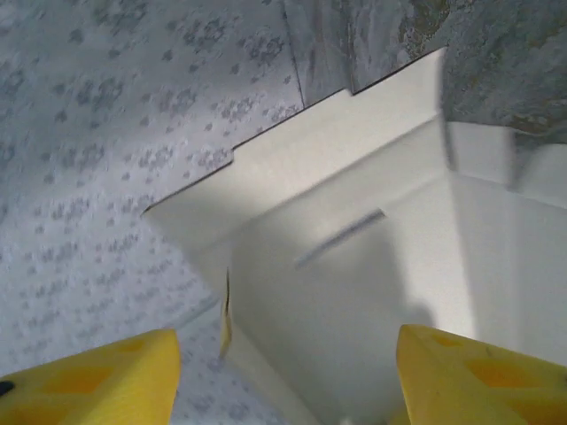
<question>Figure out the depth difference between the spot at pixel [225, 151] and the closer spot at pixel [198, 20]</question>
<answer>approximately 16.3 centimeters</answer>
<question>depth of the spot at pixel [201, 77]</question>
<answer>approximately 41.6 centimeters</answer>
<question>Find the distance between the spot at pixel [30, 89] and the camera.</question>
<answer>approximately 33.0 centimeters</answer>
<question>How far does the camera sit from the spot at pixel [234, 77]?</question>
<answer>approximately 44.0 centimeters</answer>
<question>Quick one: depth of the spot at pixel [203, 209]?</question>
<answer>approximately 13.9 centimeters</answer>
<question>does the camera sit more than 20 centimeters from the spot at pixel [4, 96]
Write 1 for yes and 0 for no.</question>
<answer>1</answer>
